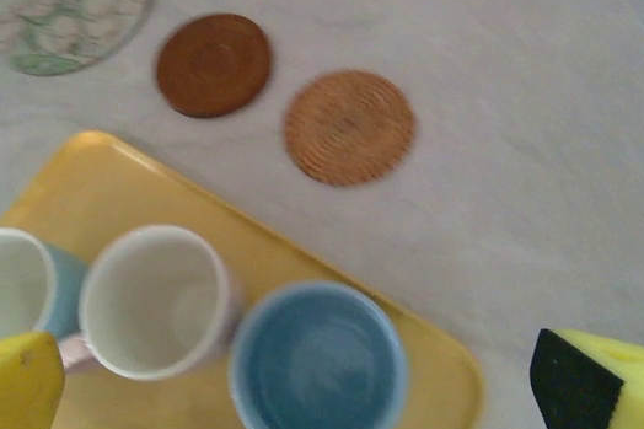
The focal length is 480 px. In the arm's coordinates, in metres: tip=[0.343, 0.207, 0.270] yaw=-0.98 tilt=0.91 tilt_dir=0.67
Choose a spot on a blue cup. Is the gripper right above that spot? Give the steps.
Blue cup: pixel (317, 371)
Spot straight below the gripper: (333, 392)
Error right in the image ≈ -0.010 m
Error up in the image ≈ 0.013 m
Image right, in the arm's axes = (cos(yaw), sin(yaw)) = (cos(-0.98), sin(-0.98)) = (0.557, -0.830)
Image up, in the arm's axes = (-sin(yaw), cos(yaw)) = (0.830, 0.557)
Move = error right × image right + error up × image up = -0.010 × (0.557, -0.830) + 0.013 × (0.830, 0.557) = (0.005, 0.016) m
Goal = tip + move = (0.343, 0.207) + (0.005, 0.016) = (0.348, 0.223) m
Length of the move = √(0.005² + 0.016²) = 0.017 m
Lined up (within 0.02 m)? 0.017 < 0.02, so yes
